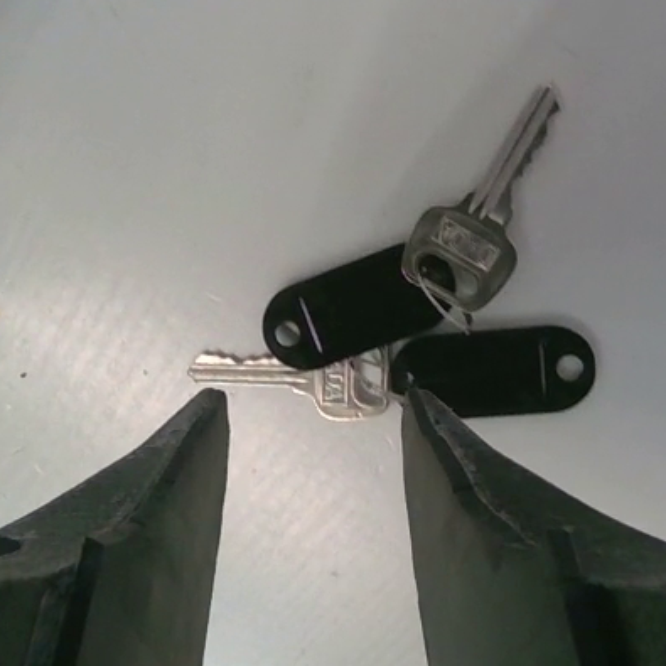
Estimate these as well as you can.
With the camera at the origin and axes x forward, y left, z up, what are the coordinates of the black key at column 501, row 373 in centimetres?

[17.4, -4.3, -1.3]

